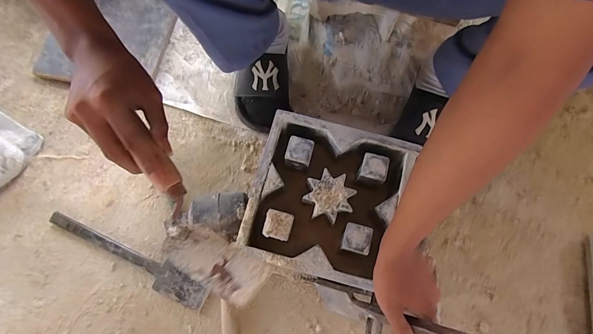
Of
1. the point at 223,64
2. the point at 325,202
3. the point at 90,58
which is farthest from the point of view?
the point at 223,64

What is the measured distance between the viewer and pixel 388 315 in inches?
15.58

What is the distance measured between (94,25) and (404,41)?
58.4 centimetres

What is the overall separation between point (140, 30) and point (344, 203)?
22.91 inches

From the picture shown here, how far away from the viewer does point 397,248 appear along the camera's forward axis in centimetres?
38.8

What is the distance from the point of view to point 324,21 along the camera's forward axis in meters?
0.701

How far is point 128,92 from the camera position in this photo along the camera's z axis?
31.7 centimetres

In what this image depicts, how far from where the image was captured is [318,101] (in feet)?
2.127

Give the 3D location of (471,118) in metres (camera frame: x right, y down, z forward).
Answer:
(0.159, -0.044, 0.285)

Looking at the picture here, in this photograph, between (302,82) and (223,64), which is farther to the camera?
(302,82)

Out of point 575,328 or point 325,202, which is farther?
point 575,328

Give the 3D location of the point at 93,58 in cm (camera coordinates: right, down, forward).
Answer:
(-20.4, -10.9, 31.5)

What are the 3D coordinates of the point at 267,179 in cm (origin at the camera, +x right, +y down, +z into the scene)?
(-4.3, 1.9, 47.1)

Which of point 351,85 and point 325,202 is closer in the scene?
point 325,202

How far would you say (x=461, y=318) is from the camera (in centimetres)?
55.3

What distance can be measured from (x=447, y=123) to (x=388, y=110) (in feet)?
1.136

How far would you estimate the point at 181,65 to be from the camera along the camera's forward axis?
66.7cm

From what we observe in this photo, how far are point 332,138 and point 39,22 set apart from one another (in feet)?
2.354

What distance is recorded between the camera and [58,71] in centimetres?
65.9

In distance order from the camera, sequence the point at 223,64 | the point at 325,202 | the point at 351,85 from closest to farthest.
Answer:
the point at 325,202 → the point at 223,64 → the point at 351,85

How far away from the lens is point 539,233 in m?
0.583

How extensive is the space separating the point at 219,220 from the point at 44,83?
1.631 feet

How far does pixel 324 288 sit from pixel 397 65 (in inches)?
18.76
